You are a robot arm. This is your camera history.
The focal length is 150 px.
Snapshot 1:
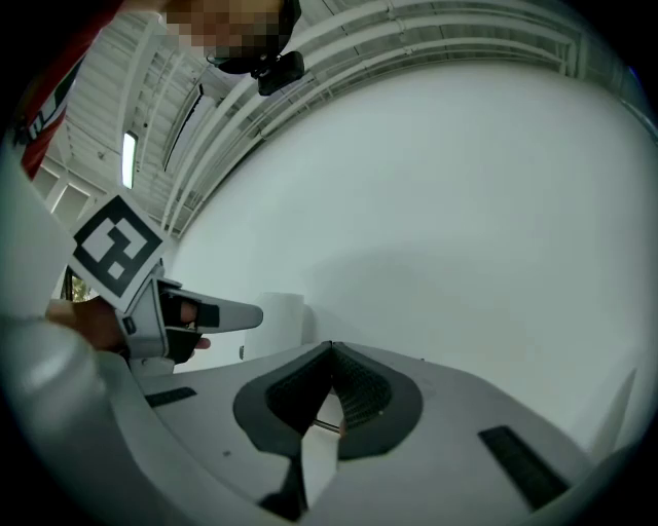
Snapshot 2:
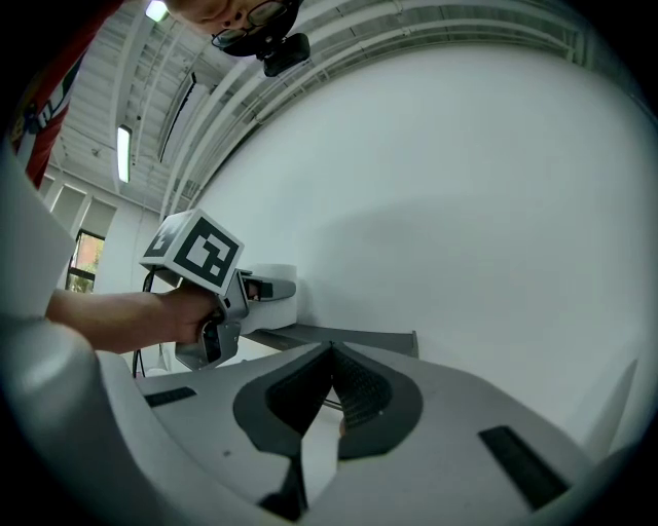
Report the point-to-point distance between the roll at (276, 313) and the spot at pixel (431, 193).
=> 0.328m
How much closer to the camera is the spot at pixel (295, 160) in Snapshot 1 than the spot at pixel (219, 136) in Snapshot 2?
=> 0.516m
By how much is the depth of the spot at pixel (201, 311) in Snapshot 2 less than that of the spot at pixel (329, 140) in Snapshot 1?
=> 0.396m
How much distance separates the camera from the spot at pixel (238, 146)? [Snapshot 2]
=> 1.211m
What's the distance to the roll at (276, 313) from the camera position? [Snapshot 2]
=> 0.241m
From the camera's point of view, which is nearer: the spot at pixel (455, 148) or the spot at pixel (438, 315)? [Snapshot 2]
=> the spot at pixel (438, 315)
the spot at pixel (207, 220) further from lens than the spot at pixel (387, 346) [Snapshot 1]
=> yep
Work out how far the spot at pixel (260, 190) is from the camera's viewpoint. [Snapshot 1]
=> 0.681m
